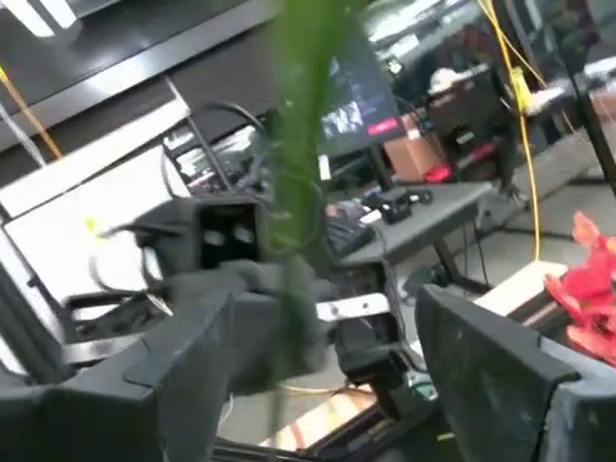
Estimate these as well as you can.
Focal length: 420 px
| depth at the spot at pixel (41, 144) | 297.8 centimetres |
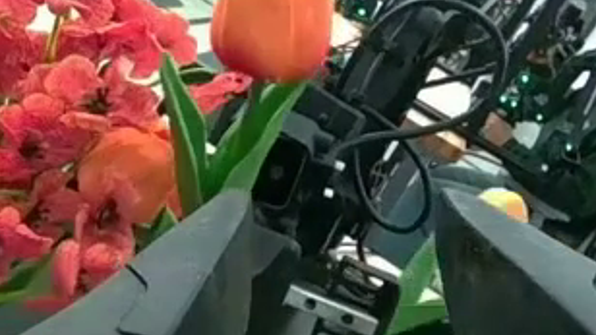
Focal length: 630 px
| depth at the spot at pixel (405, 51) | 46.9 centimetres |
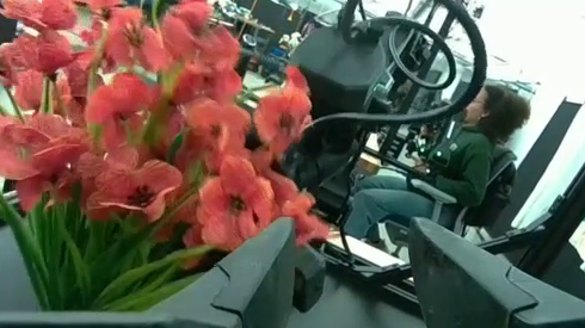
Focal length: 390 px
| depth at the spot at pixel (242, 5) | 517.0 centimetres |
